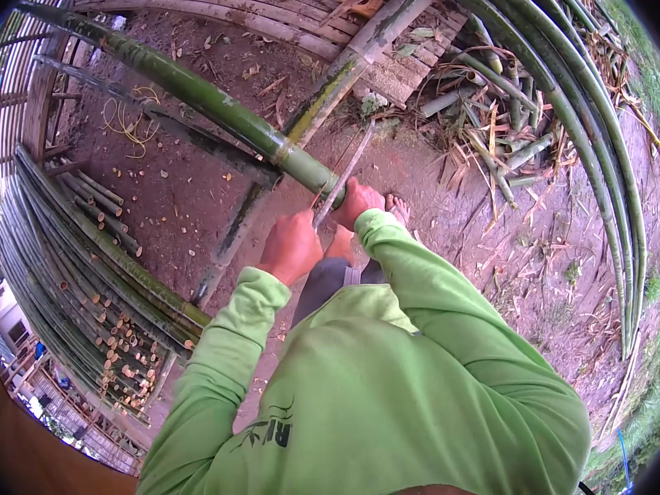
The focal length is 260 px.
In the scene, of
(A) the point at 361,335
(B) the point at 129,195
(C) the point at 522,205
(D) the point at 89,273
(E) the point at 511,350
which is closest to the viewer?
(E) the point at 511,350

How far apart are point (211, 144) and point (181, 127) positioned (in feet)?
0.35

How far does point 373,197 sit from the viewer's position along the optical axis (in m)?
0.48

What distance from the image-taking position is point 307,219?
1.143 ft

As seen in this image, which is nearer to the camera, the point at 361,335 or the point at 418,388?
the point at 418,388

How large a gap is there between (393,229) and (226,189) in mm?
982

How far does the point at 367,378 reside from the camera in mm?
219

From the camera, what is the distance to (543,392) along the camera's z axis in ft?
0.40

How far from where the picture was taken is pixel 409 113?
88.9 centimetres

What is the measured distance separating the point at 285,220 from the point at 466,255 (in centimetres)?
113.8

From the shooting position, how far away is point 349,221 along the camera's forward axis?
1.579 feet

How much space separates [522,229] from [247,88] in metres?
1.55

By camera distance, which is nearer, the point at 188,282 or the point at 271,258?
the point at 271,258

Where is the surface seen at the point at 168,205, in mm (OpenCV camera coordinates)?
(-915, -239, 1222)

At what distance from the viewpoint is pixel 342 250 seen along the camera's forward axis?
3.204 ft

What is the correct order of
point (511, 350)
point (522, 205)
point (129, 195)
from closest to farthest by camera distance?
point (511, 350) < point (522, 205) < point (129, 195)

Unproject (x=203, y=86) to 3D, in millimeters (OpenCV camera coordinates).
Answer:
(-232, -302, 360)

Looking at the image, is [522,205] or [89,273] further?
[522,205]

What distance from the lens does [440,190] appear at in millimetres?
1058

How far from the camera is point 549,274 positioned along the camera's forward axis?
1.16 m

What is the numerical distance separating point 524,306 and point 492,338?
155.4 cm

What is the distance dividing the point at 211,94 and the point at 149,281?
65.5 cm

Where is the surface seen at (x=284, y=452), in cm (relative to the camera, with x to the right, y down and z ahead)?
(-3.4, 16.3, 15.1)
